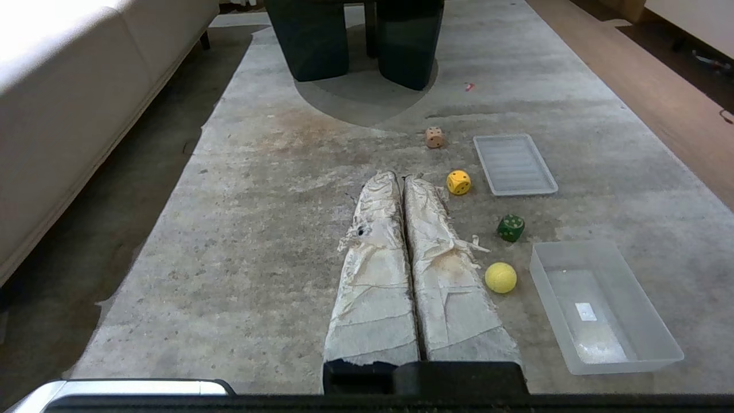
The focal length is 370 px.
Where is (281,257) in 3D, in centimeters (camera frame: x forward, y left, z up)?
(92.3, 21.9, -12.2)

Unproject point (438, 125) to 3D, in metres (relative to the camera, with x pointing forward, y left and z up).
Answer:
(1.269, -0.233, 0.279)

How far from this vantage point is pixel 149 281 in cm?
90.1

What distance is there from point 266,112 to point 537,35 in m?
1.305

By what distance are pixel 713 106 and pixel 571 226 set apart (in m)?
0.864

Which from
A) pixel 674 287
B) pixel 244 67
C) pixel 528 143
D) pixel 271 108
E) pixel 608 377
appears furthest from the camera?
pixel 244 67

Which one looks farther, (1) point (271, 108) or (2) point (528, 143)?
(1) point (271, 108)

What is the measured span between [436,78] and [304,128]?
587mm

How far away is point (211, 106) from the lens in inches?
57.55

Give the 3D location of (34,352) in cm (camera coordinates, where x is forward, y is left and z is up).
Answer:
(78.6, 71.2, -30.6)

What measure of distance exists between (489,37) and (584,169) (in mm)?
989

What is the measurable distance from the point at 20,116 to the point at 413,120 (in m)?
1.030

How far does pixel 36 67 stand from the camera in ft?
2.634

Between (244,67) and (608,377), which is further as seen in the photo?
(244,67)

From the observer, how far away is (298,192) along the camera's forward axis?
1.082m

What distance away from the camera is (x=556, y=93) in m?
1.373

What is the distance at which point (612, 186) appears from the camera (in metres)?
1.011

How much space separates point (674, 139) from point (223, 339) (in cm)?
140.5

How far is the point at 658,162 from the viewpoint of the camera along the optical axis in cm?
106.9

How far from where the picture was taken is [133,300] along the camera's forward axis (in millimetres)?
865

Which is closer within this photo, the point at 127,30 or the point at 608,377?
the point at 608,377

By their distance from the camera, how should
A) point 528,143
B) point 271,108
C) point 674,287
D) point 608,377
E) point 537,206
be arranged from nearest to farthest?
point 608,377 < point 674,287 < point 537,206 < point 528,143 < point 271,108

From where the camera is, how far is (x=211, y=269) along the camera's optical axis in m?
0.909
